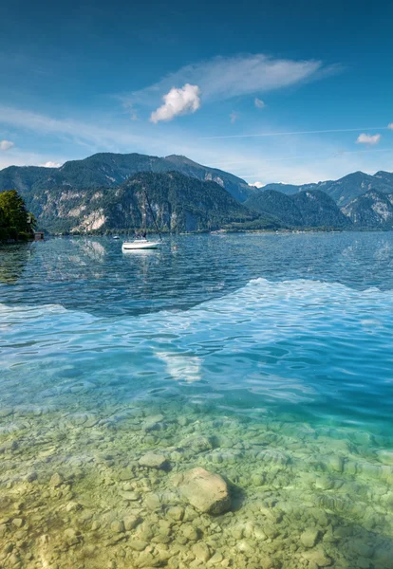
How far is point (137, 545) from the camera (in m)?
6.207
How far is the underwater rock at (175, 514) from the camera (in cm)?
692.4
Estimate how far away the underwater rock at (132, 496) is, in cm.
743.0
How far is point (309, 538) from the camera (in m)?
6.402
